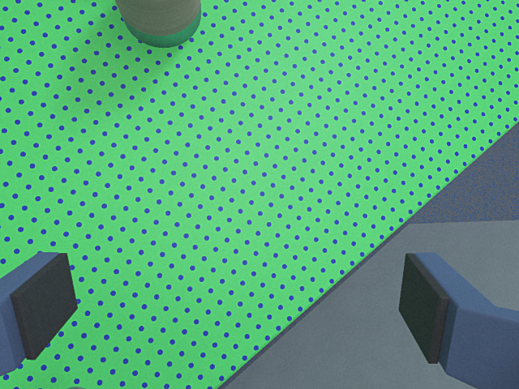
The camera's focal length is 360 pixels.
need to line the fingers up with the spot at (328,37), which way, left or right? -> right
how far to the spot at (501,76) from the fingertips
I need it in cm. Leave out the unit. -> 27
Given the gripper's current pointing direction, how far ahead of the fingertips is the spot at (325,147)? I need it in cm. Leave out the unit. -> 15
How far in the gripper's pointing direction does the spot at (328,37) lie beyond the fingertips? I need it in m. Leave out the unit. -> 0.18
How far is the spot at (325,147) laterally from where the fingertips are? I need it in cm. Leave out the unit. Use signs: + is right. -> 5
